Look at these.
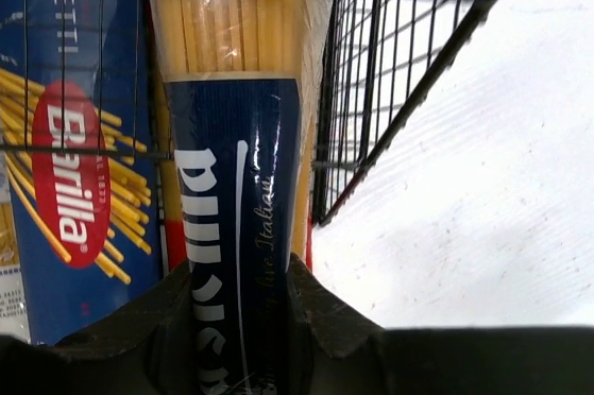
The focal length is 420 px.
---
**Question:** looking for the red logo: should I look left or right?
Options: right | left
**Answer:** left

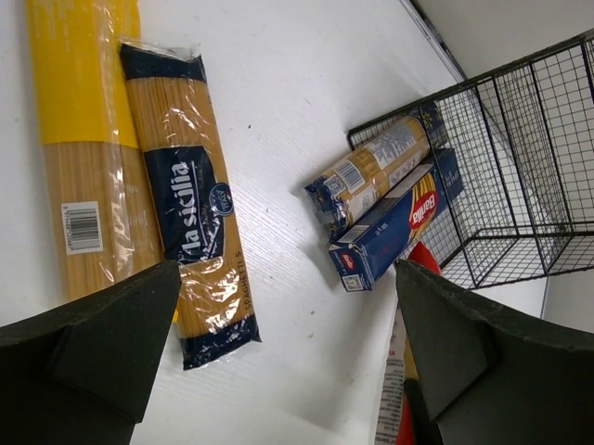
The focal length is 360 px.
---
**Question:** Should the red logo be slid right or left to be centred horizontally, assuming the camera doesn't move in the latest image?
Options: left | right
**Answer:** left

